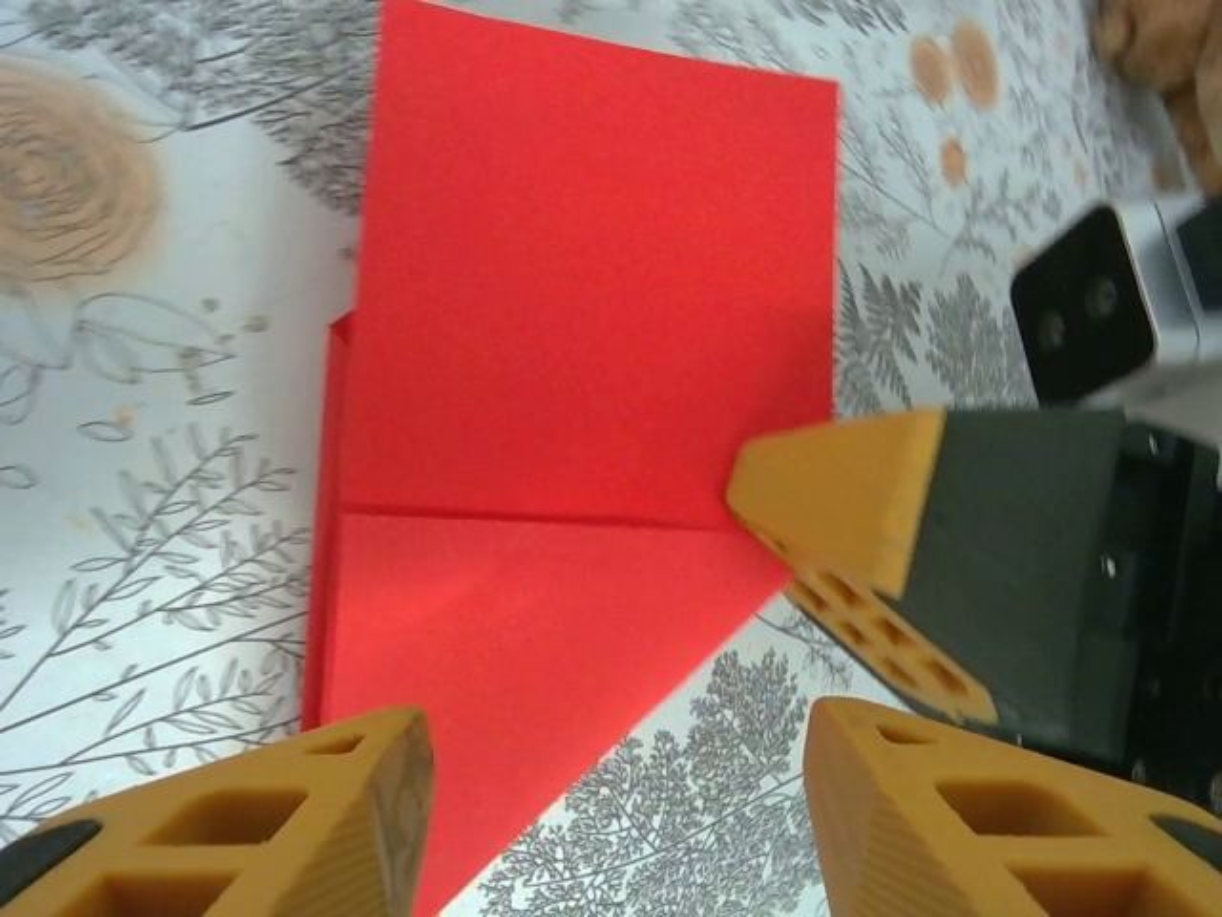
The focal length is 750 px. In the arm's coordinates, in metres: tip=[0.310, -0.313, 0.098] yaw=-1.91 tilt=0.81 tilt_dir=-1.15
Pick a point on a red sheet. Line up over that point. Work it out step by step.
Red sheet: at (596, 297)
Going straight down, the gripper lands at: (430, 668)
Gap right in the image ≈ 0.028 m
Gap up in the image ≈ 0.071 m
Image right, in the arm's axes = (cos(yaw), sin(yaw)) = (cos(-1.91), sin(-1.91)) = (-0.333, -0.943)
Image up, in the arm's axes = (-sin(yaw), cos(yaw)) = (0.943, -0.333)
Move = gap right × image right + gap up × image up = 0.028 × (-0.333, -0.943) + 0.071 × (0.943, -0.333) = (0.058, -0.050) m
Goal = tip + move = (0.310, -0.313) + (0.058, -0.050) = (0.368, -0.363) m
Distance to move = √(0.058² + (-0.050)²) = 0.077 m
Already lined up (within 0.02 m)? 0.077 ≥ 0.02, so no
